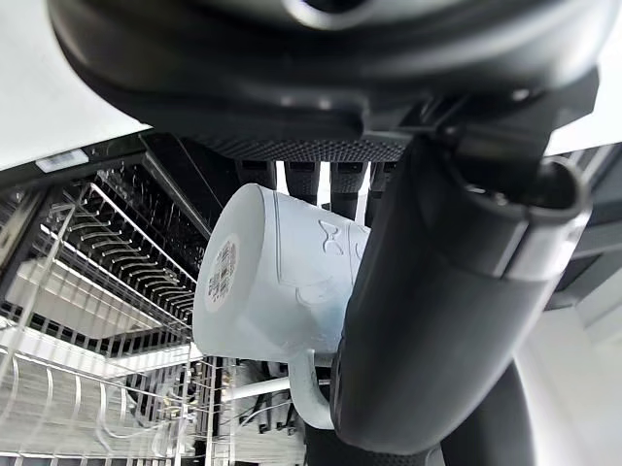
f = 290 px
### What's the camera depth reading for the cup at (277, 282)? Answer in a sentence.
Looking through the camera, the cup at (277, 282) is about 91 millimetres away.

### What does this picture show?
A close-up wrist view shows a dark gripper beside a white mug lying on its side, with metal wire racks at the left.

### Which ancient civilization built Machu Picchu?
The Inca civilization built Machu Picchu.

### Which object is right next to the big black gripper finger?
A white mug is next to it.

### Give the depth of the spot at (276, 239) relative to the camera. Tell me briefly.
The scene depth at the spot at (276, 239) is 95 millimetres.

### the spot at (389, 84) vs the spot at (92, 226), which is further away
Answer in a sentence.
Looking at the spot at (389, 84) and the spot at (92, 226), the one further back is the spot at (92, 226).

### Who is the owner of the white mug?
The photo can't tell us who owns it.

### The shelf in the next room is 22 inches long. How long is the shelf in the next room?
22 inches

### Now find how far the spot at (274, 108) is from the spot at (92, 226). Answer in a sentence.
The real-world distance between the spot at (92, 226) and the spot at (274, 108) is approximately 500 millimetres.

